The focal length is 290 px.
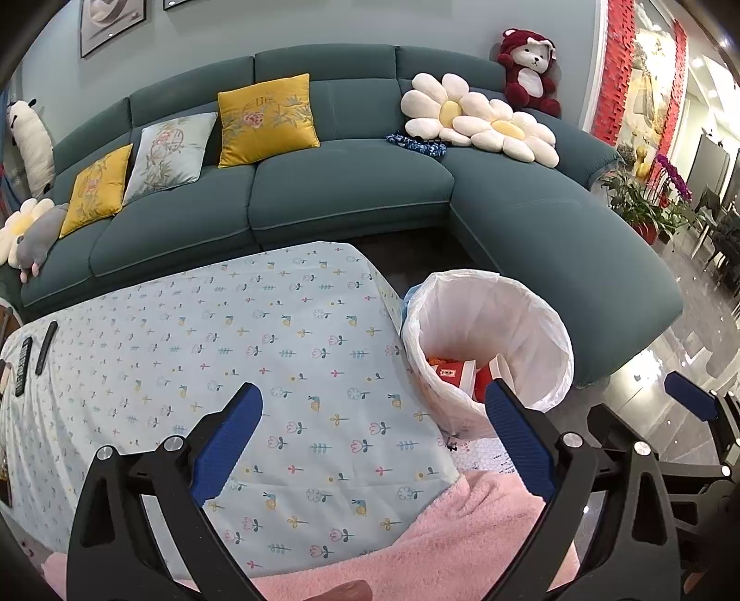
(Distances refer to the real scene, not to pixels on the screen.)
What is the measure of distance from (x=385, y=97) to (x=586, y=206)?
3.398 feet

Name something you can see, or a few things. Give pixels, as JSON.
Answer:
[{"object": "grey-blue wall", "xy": [323, 23]}]

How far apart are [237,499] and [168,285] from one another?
427 mm

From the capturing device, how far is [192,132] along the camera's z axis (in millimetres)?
877

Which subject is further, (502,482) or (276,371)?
(276,371)

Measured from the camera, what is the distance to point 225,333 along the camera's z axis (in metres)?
0.395

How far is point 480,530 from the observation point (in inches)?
7.60

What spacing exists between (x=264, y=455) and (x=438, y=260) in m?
1.065

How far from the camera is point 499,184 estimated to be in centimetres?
82.8

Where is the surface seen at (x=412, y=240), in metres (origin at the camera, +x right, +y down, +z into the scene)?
(0.189, -0.276, 1.279)

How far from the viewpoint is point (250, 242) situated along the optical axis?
0.866m

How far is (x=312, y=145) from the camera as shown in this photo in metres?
1.021

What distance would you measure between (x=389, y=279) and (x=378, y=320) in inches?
27.97

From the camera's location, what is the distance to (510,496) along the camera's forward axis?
0.743 feet

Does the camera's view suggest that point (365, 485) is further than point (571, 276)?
No

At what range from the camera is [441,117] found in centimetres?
116.5

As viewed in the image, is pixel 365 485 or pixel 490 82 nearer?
pixel 365 485

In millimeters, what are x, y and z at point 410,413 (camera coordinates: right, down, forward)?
(47, 134, 318)
